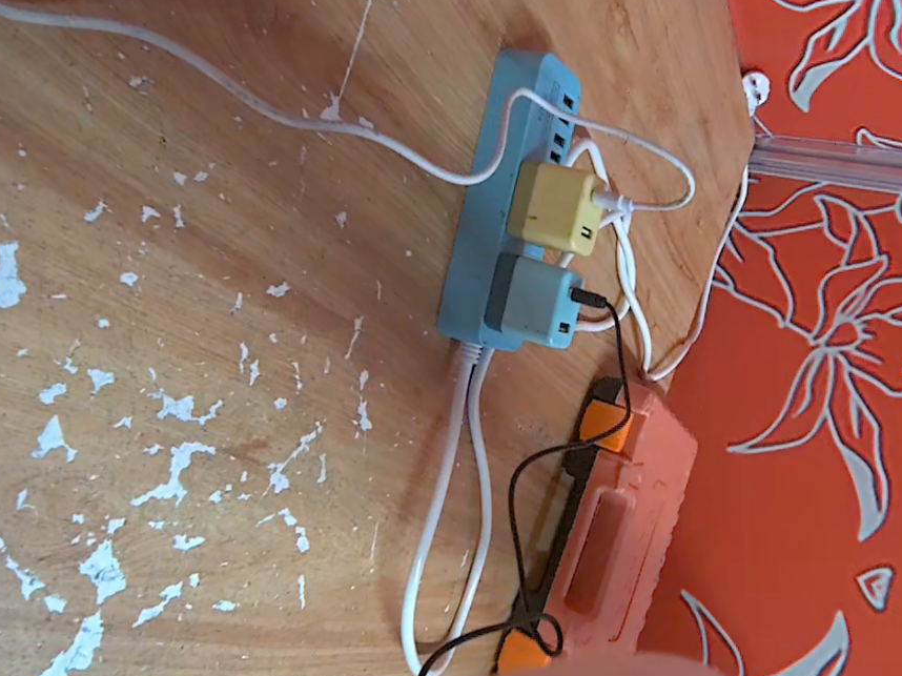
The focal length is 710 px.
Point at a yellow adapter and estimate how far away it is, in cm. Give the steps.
Position in the image: (558, 205)
Endpoints: (513, 196), (604, 215)
Span in pixels = √((604 - 513)² + (215 - 196)²) = 93 px
Real span ≈ 5.0 cm
Distance from the camera = focal length · real span / span in pixels = 710 · 5.0 / 93 = 38.2 cm
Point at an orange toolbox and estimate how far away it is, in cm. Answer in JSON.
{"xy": [629, 503], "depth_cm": 60.5}
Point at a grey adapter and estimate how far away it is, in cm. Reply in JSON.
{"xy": [532, 298], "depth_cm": 38.2}
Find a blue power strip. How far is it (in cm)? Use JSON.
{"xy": [497, 197], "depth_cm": 39.5}
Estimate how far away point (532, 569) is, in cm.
59.4
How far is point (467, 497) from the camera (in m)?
0.48
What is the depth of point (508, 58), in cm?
39.8
